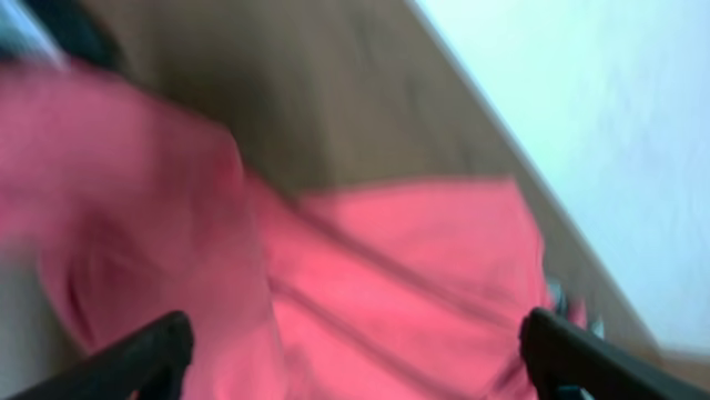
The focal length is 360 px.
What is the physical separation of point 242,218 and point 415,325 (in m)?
0.194

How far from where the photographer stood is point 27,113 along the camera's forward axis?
0.594ft

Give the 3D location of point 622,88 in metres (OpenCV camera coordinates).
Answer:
(0.289, -0.123, 0.389)

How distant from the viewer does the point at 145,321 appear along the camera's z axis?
203 mm

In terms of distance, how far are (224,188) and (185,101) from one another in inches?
2.44

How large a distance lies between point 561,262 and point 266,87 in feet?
1.817

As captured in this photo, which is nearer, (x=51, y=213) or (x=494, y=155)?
(x=51, y=213)

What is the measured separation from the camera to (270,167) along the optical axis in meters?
0.270

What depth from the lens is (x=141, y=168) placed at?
211 mm

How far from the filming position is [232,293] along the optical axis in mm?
235

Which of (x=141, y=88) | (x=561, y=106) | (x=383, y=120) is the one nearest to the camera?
(x=141, y=88)

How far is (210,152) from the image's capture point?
24.0cm

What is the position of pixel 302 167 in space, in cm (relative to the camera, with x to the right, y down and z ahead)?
(-4.5, -2.7, 28.8)

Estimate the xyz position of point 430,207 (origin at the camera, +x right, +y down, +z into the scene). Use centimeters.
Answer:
(7.8, 0.7, 38.6)

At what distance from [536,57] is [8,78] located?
1.455ft

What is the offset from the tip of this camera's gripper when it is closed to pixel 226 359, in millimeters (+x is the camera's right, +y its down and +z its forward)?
(-82, 67, 132)

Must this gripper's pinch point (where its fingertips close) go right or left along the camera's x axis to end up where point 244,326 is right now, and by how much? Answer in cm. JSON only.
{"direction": "left", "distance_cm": 7.4}

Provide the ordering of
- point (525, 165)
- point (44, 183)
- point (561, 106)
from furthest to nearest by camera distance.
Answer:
point (525, 165)
point (561, 106)
point (44, 183)

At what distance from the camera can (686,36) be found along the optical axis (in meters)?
0.332

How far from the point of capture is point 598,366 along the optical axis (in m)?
0.067

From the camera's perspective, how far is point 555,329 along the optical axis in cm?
8.1

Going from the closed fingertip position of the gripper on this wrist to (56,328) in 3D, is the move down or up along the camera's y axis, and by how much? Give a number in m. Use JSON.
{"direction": "down", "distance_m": 0.030}

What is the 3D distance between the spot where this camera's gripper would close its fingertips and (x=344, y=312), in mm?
208

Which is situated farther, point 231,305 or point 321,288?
point 321,288

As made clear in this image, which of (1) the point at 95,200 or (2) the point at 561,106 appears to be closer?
(1) the point at 95,200

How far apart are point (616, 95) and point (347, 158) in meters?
0.319

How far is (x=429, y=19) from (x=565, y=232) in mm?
439
